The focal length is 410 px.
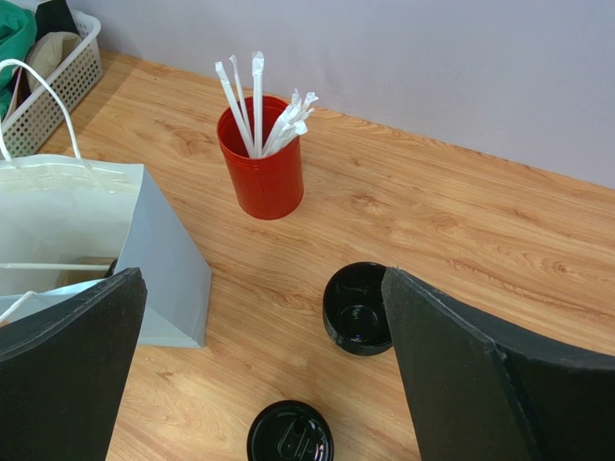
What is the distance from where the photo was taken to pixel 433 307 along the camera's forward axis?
4.28 inches

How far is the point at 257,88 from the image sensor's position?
0.510 m

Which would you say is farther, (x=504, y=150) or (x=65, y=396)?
(x=504, y=150)

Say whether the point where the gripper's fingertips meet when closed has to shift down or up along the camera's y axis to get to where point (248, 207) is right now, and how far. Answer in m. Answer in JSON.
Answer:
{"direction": "up", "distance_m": 0.050}

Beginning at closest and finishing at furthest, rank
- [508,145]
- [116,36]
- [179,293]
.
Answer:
[179,293]
[508,145]
[116,36]

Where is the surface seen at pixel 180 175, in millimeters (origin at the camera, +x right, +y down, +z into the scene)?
(-213, -92, 674)

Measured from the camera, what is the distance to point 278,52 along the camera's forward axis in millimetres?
657

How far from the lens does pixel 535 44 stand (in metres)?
0.501

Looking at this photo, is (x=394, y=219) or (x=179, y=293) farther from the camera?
(x=394, y=219)

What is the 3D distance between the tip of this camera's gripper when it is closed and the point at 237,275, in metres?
0.453

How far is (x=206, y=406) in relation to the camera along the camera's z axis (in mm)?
511

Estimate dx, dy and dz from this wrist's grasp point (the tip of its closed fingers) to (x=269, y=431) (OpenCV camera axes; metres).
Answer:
(-0.025, 0.198, 0.289)

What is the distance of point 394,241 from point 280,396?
265mm

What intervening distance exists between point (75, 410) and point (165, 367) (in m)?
0.484

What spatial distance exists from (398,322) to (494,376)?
5.6cm

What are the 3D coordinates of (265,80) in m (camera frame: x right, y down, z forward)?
(-0.076, -0.265, 0.724)

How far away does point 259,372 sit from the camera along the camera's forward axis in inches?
20.84

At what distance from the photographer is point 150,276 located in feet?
1.199

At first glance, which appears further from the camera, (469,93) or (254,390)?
(469,93)

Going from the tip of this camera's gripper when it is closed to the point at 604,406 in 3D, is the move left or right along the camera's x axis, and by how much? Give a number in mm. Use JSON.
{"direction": "right", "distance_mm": 54}

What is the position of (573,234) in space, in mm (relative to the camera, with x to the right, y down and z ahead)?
(365, 5, 607)

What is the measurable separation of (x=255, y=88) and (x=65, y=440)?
480 mm

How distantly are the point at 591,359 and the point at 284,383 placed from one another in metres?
0.491

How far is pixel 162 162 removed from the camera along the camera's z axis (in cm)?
68.8

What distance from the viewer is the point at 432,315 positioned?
0.108 metres

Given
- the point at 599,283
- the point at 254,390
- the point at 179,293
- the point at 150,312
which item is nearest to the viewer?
the point at 150,312
